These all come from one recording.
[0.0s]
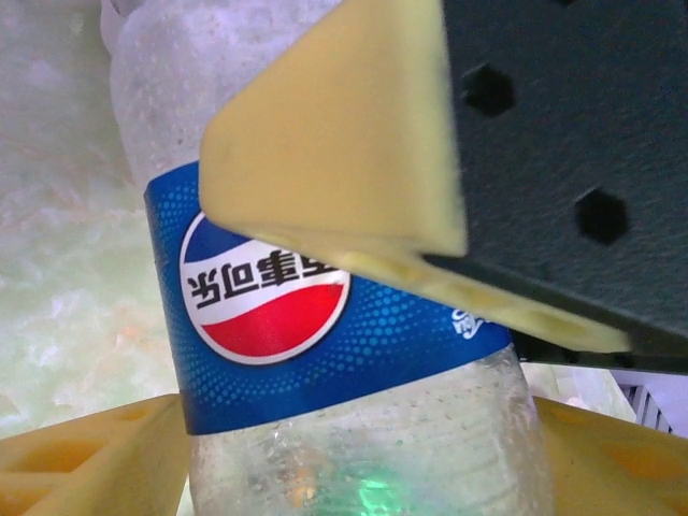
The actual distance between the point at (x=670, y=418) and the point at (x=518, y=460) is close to 74.3 cm.
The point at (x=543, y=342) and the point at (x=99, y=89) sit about 30.7 cm from each other.
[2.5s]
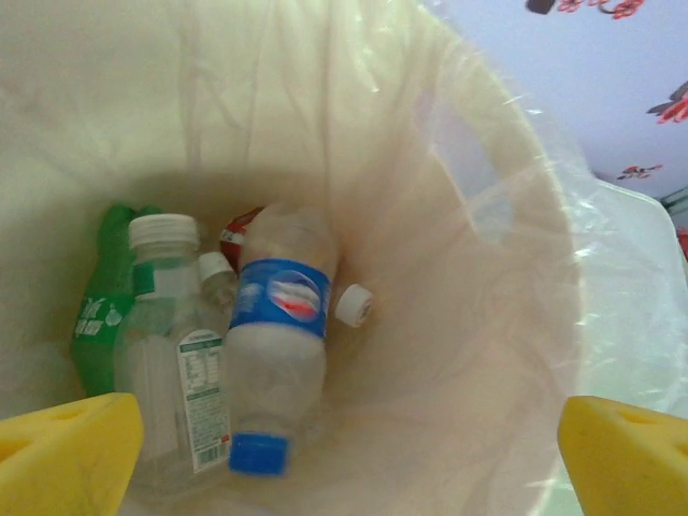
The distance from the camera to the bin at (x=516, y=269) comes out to 19.5 cm.
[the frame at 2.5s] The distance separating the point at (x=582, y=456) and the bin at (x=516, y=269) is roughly 11.9 cm.
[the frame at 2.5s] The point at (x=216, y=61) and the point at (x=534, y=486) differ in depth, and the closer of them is the point at (x=534, y=486).
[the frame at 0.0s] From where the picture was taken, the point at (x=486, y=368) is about 6.4 cm away.
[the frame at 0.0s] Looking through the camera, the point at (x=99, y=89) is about 28.0 cm away.
